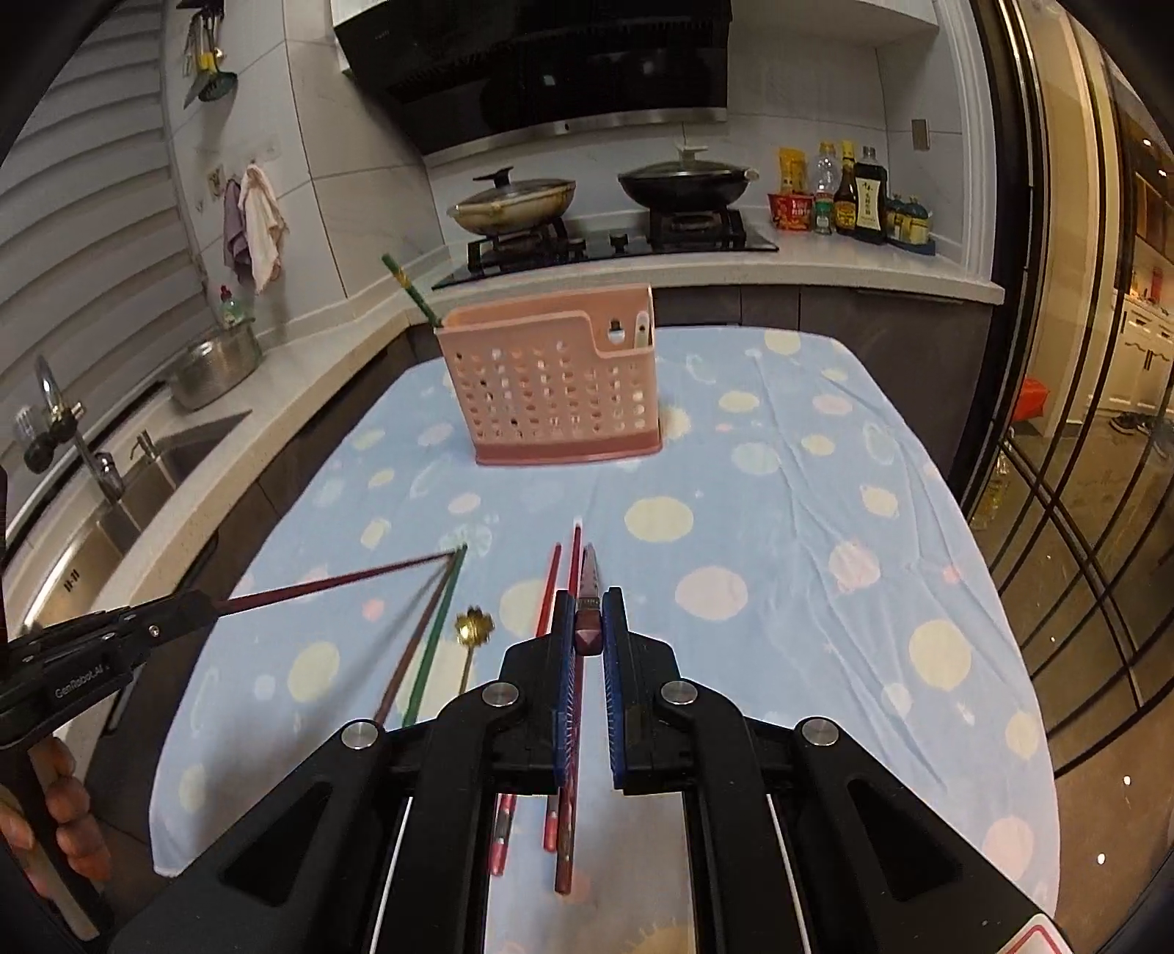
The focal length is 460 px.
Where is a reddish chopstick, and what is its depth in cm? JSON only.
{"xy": [577, 544], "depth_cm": 34.6}
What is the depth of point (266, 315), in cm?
85.6
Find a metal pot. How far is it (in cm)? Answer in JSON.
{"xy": [511, 207], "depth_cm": 85.7}
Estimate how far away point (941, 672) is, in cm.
20.9
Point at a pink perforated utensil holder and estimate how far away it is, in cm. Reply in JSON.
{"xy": [552, 379], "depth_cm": 37.3}
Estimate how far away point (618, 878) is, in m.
0.17
